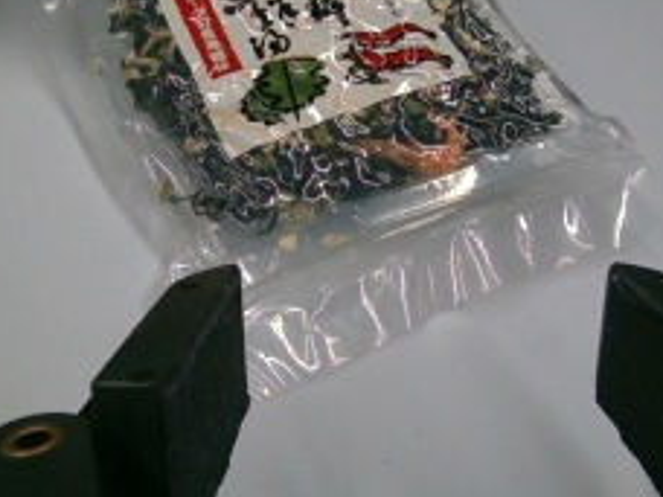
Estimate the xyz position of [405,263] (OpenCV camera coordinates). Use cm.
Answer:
(2.7, 0.5, 22.6)

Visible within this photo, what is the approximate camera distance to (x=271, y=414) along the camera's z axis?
184 millimetres

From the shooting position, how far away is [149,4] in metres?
0.27

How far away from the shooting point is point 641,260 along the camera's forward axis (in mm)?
235

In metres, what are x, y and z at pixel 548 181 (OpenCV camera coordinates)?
(0.092, -0.028, 0.263)

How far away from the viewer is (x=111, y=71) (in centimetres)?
27.2

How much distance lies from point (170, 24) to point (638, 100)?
22.6 cm

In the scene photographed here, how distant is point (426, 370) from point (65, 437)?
14.3cm

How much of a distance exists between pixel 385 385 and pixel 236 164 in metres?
0.10

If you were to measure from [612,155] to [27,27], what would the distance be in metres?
0.28

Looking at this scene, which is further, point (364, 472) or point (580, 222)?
point (580, 222)

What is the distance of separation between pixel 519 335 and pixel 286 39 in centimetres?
14.4

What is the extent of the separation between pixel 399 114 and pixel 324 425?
12.1cm

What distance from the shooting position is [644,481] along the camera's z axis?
175mm

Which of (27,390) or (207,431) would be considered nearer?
(207,431)

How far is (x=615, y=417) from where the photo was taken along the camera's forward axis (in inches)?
3.65

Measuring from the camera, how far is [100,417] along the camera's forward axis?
6.9 centimetres

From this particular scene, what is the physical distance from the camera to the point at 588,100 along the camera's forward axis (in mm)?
309

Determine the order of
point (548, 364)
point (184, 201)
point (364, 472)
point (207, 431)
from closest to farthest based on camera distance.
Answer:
point (207, 431) < point (364, 472) < point (548, 364) < point (184, 201)

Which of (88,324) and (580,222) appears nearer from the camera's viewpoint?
(88,324)

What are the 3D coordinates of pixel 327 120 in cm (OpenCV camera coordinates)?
(-0.1, -4.7, 23.7)

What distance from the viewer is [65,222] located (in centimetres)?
23.0

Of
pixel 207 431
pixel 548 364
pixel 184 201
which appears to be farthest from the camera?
pixel 184 201
